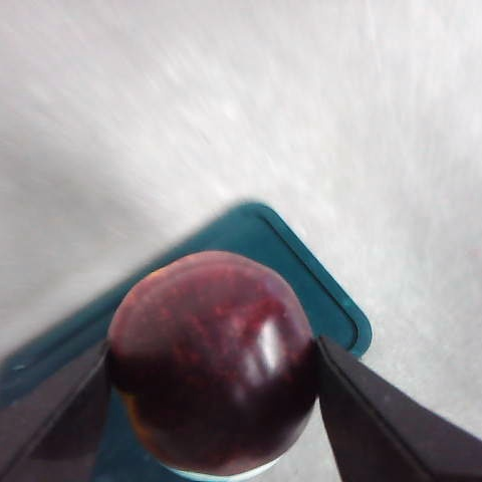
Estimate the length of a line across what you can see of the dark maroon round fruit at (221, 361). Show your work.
Physical size ≈ 5.2 cm
Edge pixels: (125, 403), (308, 324)
Size in pixels = √((308 − 125)² + (403 − 324)²) = 199 px
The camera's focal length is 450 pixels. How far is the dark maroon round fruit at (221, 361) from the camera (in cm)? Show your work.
Distance = focal length × physical size / size in pixels = 450 × 5.2 / 199 = 11.8 cm
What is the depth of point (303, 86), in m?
0.469
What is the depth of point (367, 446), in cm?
8.8
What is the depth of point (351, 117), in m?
0.464
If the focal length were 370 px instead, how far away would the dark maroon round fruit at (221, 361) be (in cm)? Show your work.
Distance = focal length × physical size / size in pixels = 370 × 5.2 / 199 = 9.7 cm
